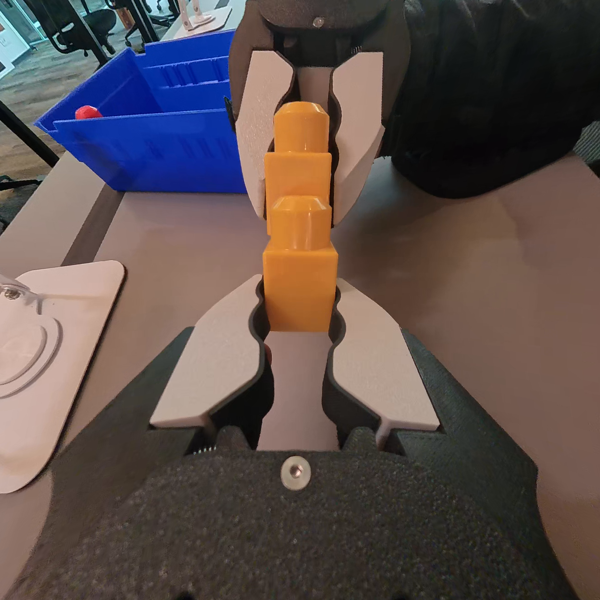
Need depth of the spot at <54, 420> from the camera. Report lengths in centimeters. Tell me briefly. -> 21.7 cm from the camera.
Looking at this photo, what's the depth of the spot at <448, 391>? Report lengths in centimeters. Tell me briefly. -> The depth is 7.0 cm.
Give the depth of the spot at <581, 59> relative to the camera. Report lengths in centimeters. Tell me briefly. -> Looks like 19.8 cm.
If you measured straight from the spot at <527, 472> to the spot at <15, 150> with a ruler, what would you get? Report lengths in centimeters. Tell me briefly. -> Looks like 385.1 cm.
From where this photo was taken, how far away is the spot at <389, 400>? Report lengths in centimeters. Tell me briefly. -> It's about 6.8 cm away.
